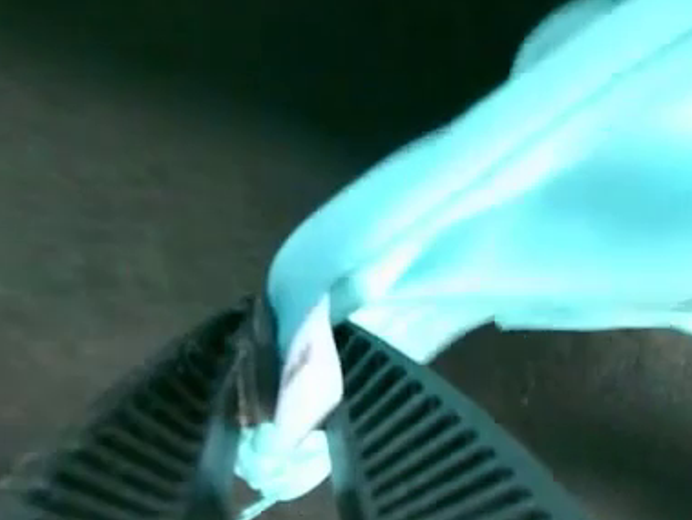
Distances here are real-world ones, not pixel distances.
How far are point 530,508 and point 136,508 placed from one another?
0.134 feet

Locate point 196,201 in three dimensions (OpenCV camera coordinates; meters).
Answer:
(-0.046, -0.018, 0.254)

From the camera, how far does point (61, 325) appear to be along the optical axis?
0.271 m

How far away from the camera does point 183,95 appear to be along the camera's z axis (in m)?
0.245

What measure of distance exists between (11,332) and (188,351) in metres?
0.182

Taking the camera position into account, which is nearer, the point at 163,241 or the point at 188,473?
the point at 188,473

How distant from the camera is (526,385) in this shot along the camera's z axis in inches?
9.98

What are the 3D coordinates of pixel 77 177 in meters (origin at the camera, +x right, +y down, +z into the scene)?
(-0.083, -0.025, 0.257)

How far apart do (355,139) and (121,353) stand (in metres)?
0.103

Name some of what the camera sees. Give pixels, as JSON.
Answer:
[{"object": "small white label", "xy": [304, 360]}]

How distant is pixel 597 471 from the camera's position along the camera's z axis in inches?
10.08

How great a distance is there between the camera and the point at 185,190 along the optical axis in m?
0.254

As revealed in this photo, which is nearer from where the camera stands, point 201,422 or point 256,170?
point 201,422

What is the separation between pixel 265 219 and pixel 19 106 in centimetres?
8.3

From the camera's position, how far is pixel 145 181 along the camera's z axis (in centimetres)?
25.5

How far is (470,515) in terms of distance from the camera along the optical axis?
88 millimetres

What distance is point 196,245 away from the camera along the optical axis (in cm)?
25.8
